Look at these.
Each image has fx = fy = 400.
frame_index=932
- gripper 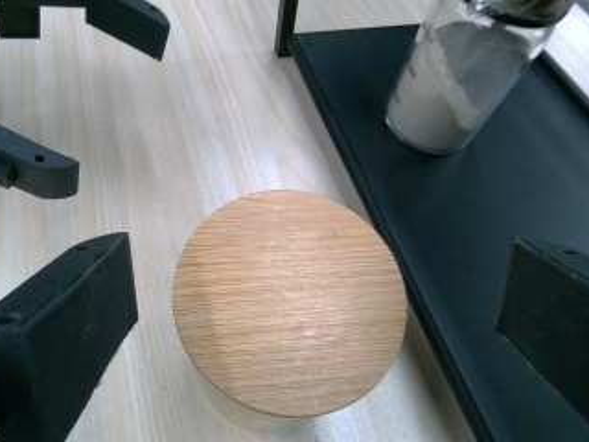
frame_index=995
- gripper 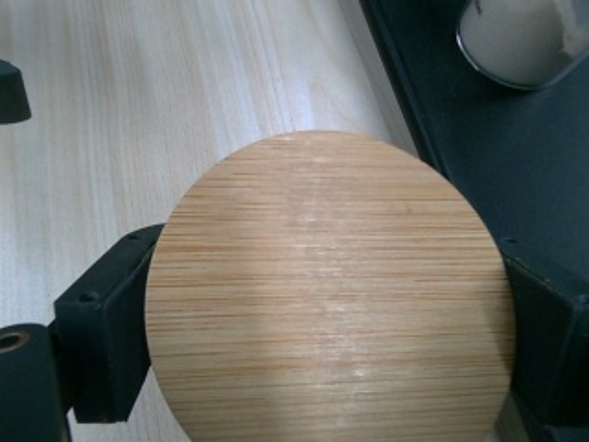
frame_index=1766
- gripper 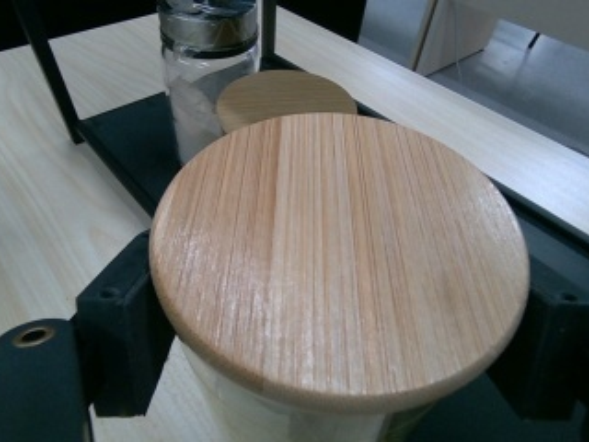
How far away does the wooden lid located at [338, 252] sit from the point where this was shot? About 0.073 metres.
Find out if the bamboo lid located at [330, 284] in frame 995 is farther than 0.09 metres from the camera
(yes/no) No.
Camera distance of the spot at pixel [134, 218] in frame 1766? About 0.275 metres.
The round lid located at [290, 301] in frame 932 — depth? About 0.198 metres.
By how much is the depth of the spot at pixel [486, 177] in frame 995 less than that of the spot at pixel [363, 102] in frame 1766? 0.181 metres.
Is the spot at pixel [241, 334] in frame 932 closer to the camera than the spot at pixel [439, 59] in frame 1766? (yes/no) Yes.
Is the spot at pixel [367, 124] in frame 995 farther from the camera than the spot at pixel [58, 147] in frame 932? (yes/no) No.
